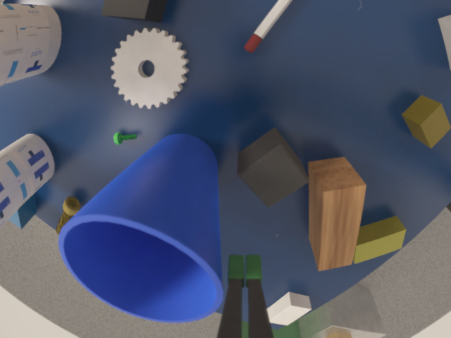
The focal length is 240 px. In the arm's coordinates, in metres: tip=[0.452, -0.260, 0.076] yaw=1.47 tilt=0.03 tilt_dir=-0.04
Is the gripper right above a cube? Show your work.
Cube: at (270, 168)
Where the gripper would land: (244, 166)
Gap right in the image ~ 0.016 m
Gap up in the image ~ 0.017 m
Image right, in the arm's axes = (cos(yaw), sin(yaw)) = (cos(1.47), sin(1.47)) = (0.101, 0.995)
Image up, in the arm's axes = (-sin(yaw), cos(yaw)) = (-0.995, 0.101)
Move = gap right * image right + gap up * image up = 0.016 * (0.101, 0.995) + 0.017 * (-0.995, 0.101) = (-0.015, 0.018) m
New position = tip + move = (0.452, -0.260) + (-0.015, 0.018) = (0.437, -0.242) m
Length of the move = sqrt((-0.015)**2 + 0.018**2) = 0.023 m
Lined up (within 0.02 m)? 0.023 >= 0.02, so no
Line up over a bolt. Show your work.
Bolt: at (124, 137)
Where the gripper would land: (244, 166)
Gap right in the image ~ -0.094 m
Gap up in the image ~ 0.030 m
Image right, in the arm's axes = (cos(yaw), sin(yaw)) = (cos(1.47), sin(1.47)) = (0.101, 0.995)
Image up, in the arm's axes = (-sin(yaw), cos(yaw)) = (-0.995, 0.101)
Move = gap right * image right + gap up * image up = -0.094 * (0.101, 0.995) + 0.030 * (-0.995, 0.101) = (-0.039, -0.090) m
New position = tip + move = (0.452, -0.260) + (-0.039, -0.090) = (0.413, -0.350) m
Length of the move = sqrt((-0.039)**2 + (-0.090)**2) = 0.098 m
Already lined up (within 0.02 m)? 0.098 >= 0.02, so no
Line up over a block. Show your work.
Block: at (334, 211)
Where the gripper would land: (244, 166)
Gap right in the image ~ 0.064 m
Gap up in the image ~ -0.014 m
Image right, in the arm's axes = (cos(yaw), sin(yaw)) = (cos(1.47), sin(1.47)) = (0.101, 0.995)
Image up, in the arm's axes = (-sin(yaw), cos(yaw)) = (-0.995, 0.101)
Move = gap right * image right + gap up * image up = 0.064 * (0.101, 0.995) + (-0.014) * (-0.995, 0.101) = (0.020, 0.062) m
New position = tip + move = (0.452, -0.260) + (0.020, 0.062) = (0.472, -0.198) m
Length of the move = sqrt(0.020**2 + 0.062**2) = 0.065 m
Already lined up (within 0.02 m)? 0.065 >= 0.02, so no
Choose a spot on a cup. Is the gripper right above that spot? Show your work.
Cup: at (141, 260)
Where the gripper would land: (244, 166)
Gap right in the image ~ -0.067 m
Gap up in the image ~ -0.029 m
Image right, in the arm's axes = (cos(yaw), sin(yaw)) = (cos(1.47), sin(1.47)) = (0.101, 0.995)
Image up, in the arm's axes = (-sin(yaw), cos(yaw)) = (-0.995, 0.101)
Move = gap right * image right + gap up * image up = -0.067 * (0.101, 0.995) + (-0.029) * (-0.995, 0.101) = (0.022, -0.070) m
New position = tip + move = (0.452, -0.260) + (0.022, -0.070) = (0.474, -0.330) m
Length of the move = sqrt(0.022**2 + (-0.070)**2) = 0.073 m
Lined up (within 0.02 m)? 0.073 >= 0.02, so no
